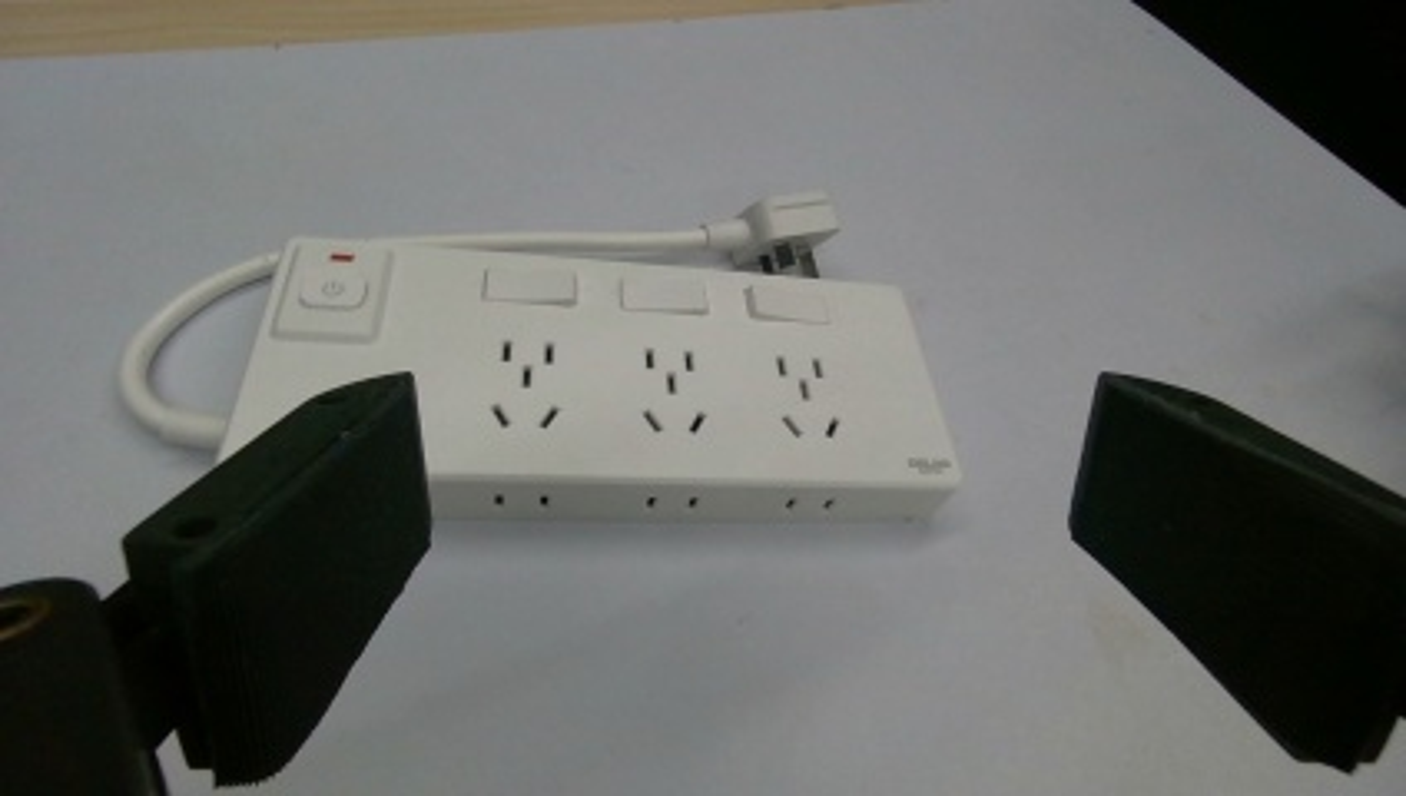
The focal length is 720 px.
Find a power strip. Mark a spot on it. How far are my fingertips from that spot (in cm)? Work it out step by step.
Where the fingertips would meet: pixel (767, 411), depth ≈ 11.2 cm
Power strip: pixel (648, 389), depth ≈ 22.2 cm
Forward = object depth - fingertip depth = 22.2 - 11.2 = 11.0 cm
Right of the fingertips ≈ -2.7 cm
Down from the fingertips ≈ -0.5 cm
Total distance = √(forward² + right² + down²) = √(11.0² + (-2.7)² + (-0.5)²) = 11.3 cm
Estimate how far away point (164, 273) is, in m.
0.237
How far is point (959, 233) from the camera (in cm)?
33.7
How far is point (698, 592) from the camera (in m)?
0.214
